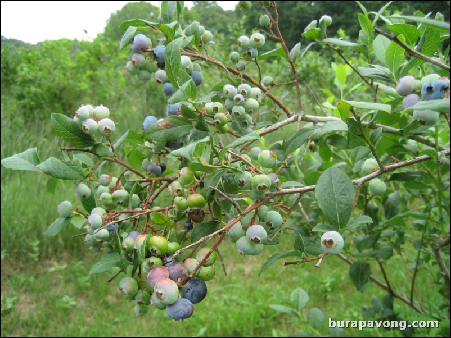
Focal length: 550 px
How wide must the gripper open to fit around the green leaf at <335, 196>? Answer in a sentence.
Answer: It measures about 0.9 inches.
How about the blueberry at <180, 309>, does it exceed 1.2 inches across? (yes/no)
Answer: No
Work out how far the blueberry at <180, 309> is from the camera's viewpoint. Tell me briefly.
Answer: Maybe 11.0 inches.
